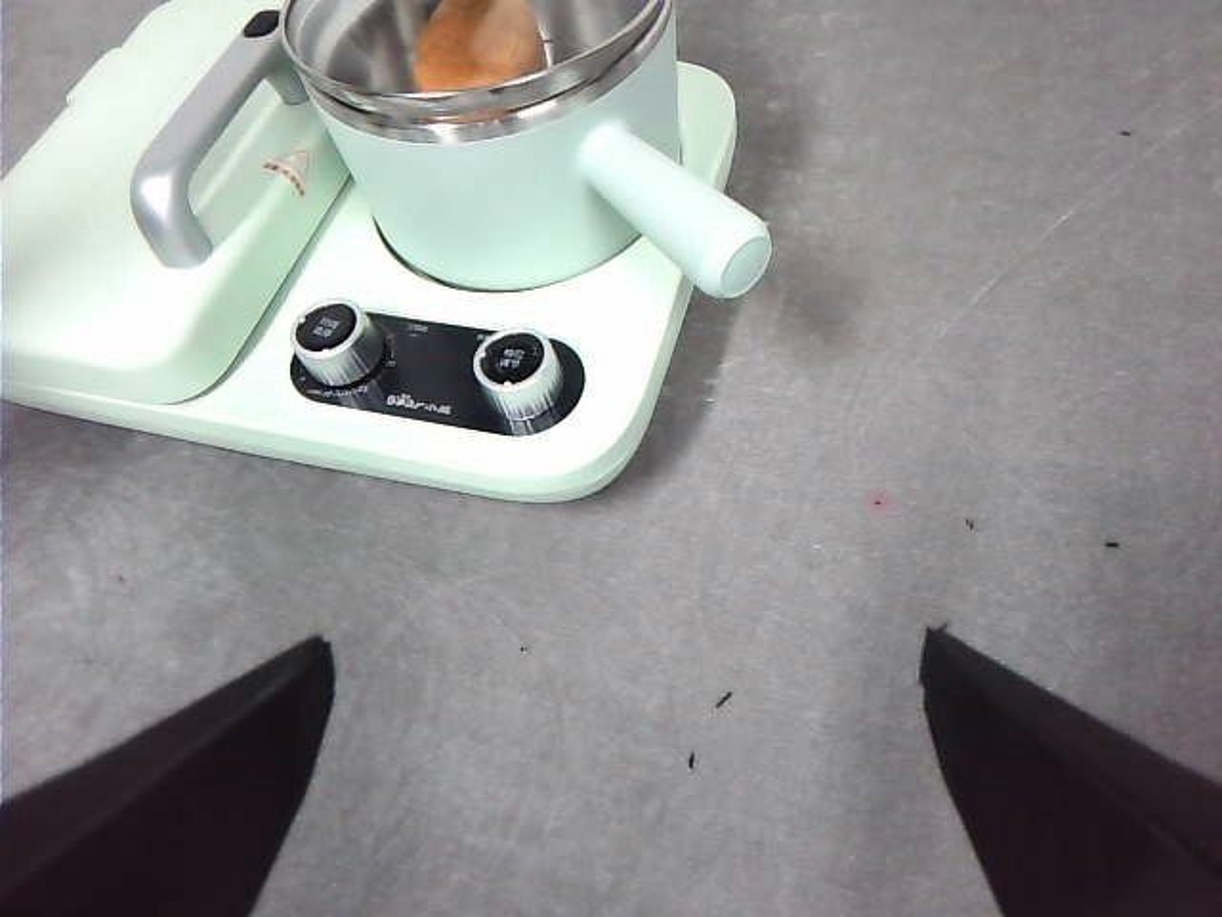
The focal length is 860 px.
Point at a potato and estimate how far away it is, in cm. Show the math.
Location: (478, 42)
Opposite edges: (415, 46), (543, 46)
Apparent size = 543 - 415 = 128 px
True size ~ 5.3 cm
Distance = focal length * true size / apparent size = 860 * 5.3 / 128 = 35.6 cm
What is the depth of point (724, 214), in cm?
29.9
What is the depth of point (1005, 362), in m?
0.393
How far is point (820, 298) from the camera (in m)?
0.429
